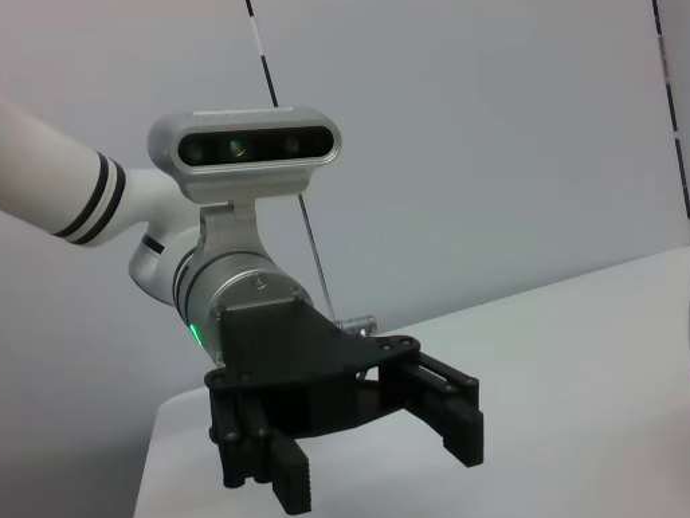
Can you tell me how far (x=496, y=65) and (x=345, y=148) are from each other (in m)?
0.176

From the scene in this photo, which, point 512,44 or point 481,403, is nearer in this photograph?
point 481,403

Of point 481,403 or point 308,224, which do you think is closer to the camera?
point 481,403

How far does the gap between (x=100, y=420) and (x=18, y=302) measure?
142mm

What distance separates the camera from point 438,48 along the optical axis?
819 millimetres

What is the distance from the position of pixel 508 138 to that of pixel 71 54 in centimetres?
43.7

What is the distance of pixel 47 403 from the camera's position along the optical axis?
2.701 feet

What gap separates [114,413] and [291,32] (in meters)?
0.420

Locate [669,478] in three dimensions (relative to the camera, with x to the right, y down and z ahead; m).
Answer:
(0.181, 0.123, 0.452)

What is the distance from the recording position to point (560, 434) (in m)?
0.535

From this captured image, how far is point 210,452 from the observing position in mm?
651

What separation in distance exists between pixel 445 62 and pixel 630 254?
0.291 metres

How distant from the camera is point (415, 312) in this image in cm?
87.0

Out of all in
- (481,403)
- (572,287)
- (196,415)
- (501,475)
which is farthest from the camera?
(572,287)

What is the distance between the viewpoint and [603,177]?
2.822 feet

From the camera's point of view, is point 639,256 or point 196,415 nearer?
point 196,415

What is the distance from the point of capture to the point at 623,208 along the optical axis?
0.869m

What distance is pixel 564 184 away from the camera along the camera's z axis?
2.814 ft

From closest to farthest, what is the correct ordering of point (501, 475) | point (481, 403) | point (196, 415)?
point (501, 475), point (481, 403), point (196, 415)

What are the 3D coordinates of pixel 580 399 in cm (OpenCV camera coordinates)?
(16.8, 10.0, 57.7)

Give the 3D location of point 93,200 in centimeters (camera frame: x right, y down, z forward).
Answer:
(-15.0, -3.5, 49.2)

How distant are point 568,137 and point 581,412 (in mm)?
380

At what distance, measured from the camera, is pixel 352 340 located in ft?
1.256
